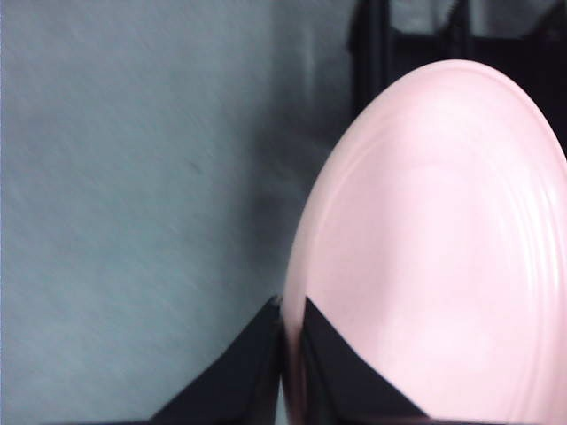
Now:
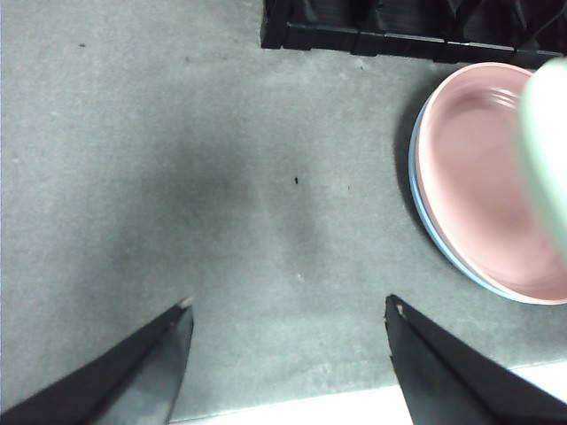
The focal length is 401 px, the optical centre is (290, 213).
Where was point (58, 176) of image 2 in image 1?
[176, 283]
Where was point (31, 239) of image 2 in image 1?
[156, 336]
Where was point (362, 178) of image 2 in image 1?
hidden
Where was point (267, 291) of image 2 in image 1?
hidden
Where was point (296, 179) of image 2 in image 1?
hidden
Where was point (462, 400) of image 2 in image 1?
on the gripper
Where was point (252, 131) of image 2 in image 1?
hidden
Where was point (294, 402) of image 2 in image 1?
out of view
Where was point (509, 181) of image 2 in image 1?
out of view
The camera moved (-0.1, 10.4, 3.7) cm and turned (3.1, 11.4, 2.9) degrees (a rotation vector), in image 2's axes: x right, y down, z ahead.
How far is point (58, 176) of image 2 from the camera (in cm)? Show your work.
Match in image 1: (176, 283)
Lens distortion: small
Corrected for the turn = (176, 283) rotated by (-3.1, -11.4, -2.9) degrees = (86, 321)
Disparity in y = 321 − 176 = 145 px
Pixels from centre = 321 − 213 = 108 px
Depth = (focal length × move down − pixels from centre × move ahead) ÷ disparity = (401 × 10.4 − 108 × 3.7) ÷ 145 = (4170.4 − 399.6) ÷ 145 = 3770.8 ÷ 145 = 26.0 cm
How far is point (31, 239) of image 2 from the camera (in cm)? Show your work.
Match in image 1: (156, 336)
Lens distortion: small
Corrected for the turn = (156, 336) rotated by (-3.1, -11.4, -2.9) degrees = (64, 383)
Disparity in y = 383 − 239 = 144 px
Pixels from centre = 383 − 213 = 170 px
Depth = (focal length × move down − pixels from centre × move ahead) ÷ disparity = (401 × 10.4 − 170 × 3.7) ÷ 144 = (4170.4 − 629) ÷ 144 = 3541.4 ÷ 144 = 24.6 cm
